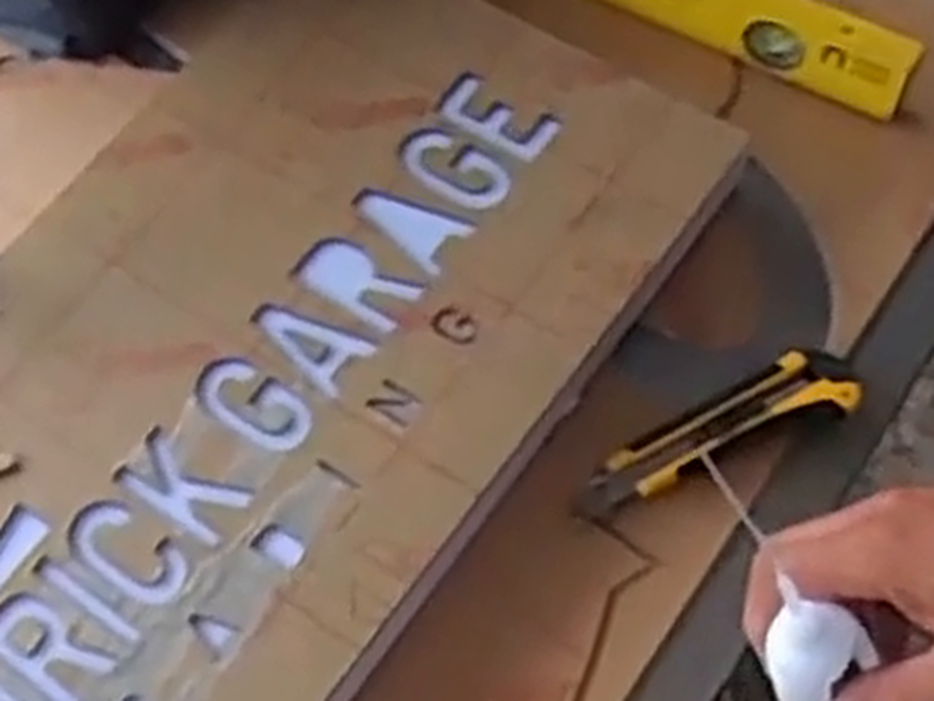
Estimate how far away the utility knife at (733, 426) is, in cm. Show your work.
Opposite edges: (582, 500), (856, 376)
Physical span parallel to the image plane ~ 15.8 cm
Span in the image = sqrt((856 - 582)**2 + (500 - 376)**2) = 301 px
Focal length ~ 1450 px
Depth = focal length * physical span / span in the image = 1450 * 15.8 / 301 = 76.1 cm
